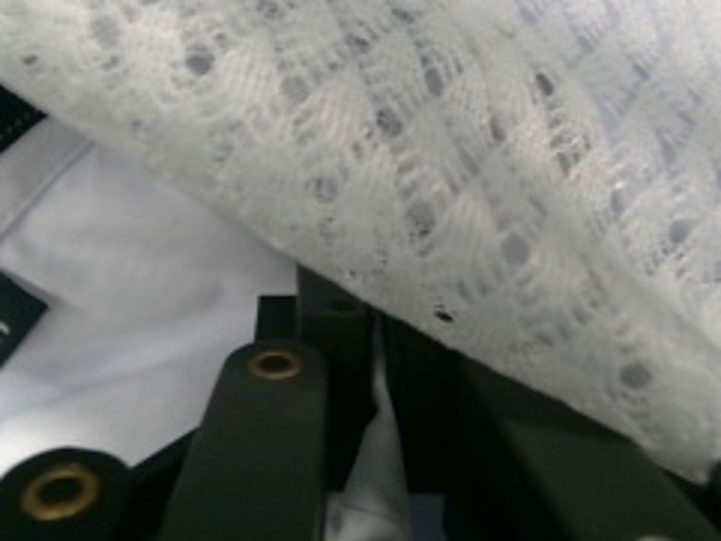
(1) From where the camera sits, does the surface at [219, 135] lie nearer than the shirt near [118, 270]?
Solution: yes
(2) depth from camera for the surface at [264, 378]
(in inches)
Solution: Somewhere near 2.8in.
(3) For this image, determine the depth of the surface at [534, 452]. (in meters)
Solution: Around 0.063m.
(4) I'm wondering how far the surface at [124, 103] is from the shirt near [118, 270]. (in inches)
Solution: I get 2.6in.
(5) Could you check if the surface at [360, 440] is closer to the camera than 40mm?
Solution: no
